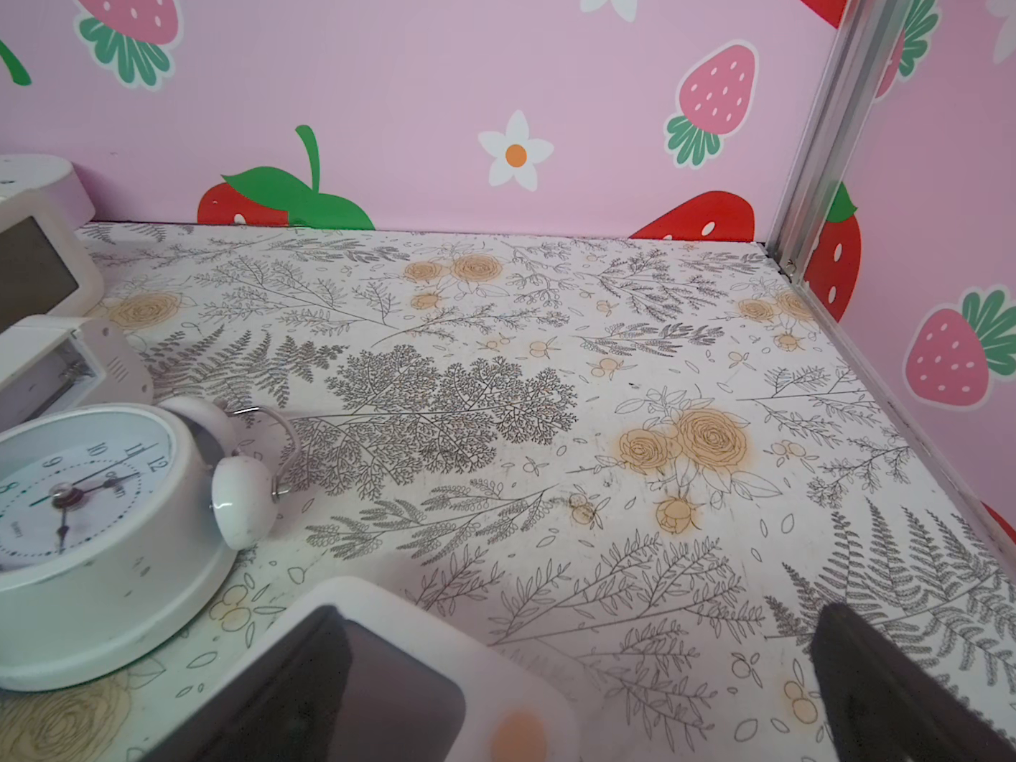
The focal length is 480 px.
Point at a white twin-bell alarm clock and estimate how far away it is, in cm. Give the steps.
Location: (74, 536)
Edges: (48, 415), (161, 641)
Apparent span = sqrt((161 - 48)^2 + (641 - 415)^2) = 253 px
Physical span: about 9.0 cm
Depth = focal length * physical span / apparent span = 480 * 9.0 / 253 = 17.1 cm
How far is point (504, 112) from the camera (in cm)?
40.5
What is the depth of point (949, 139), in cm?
33.1
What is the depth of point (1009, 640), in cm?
20.5
